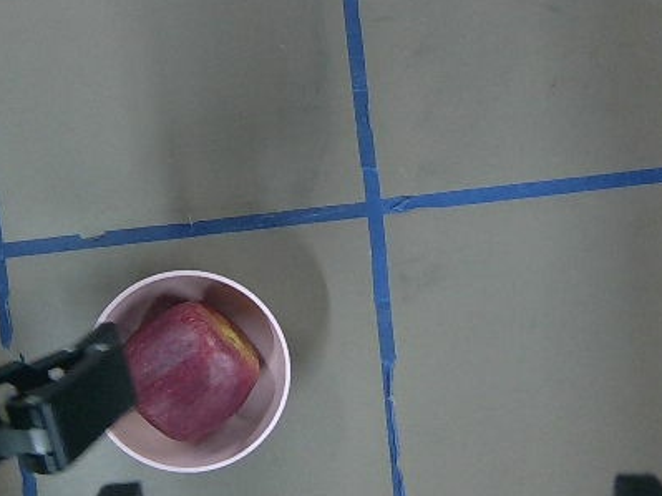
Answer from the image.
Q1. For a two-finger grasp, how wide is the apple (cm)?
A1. about 7.6 cm

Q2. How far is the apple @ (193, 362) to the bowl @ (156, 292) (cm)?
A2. about 5.3 cm

